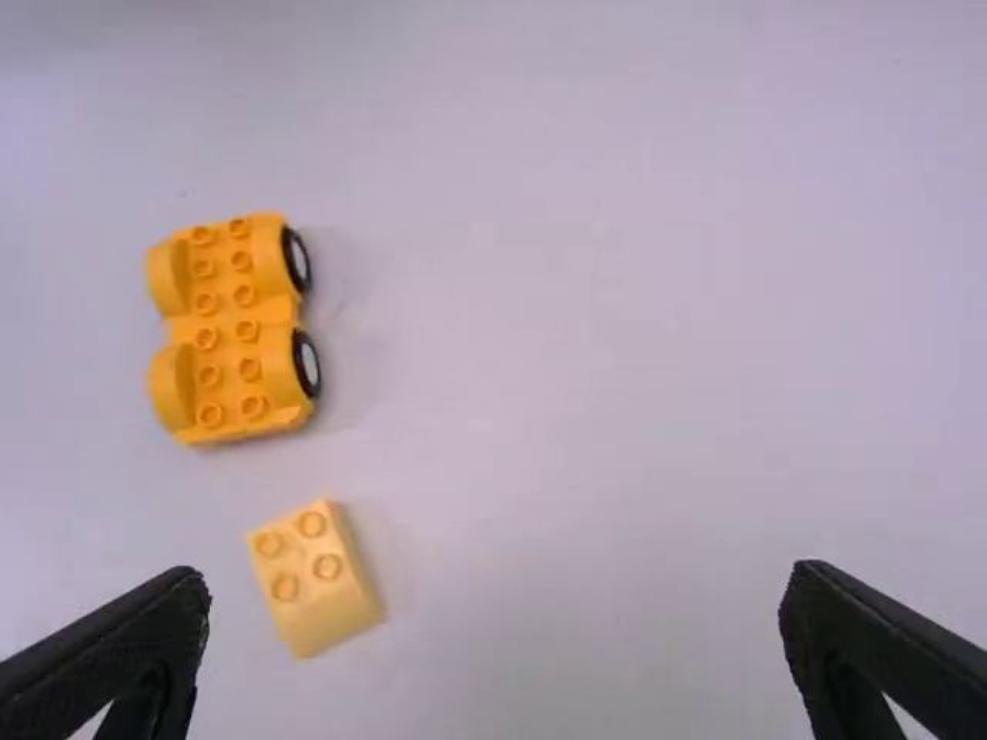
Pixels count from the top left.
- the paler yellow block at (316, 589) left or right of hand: left
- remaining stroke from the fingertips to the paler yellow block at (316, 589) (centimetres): 8.5
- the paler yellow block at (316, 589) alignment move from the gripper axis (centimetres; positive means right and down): (-6.3, 8.4)
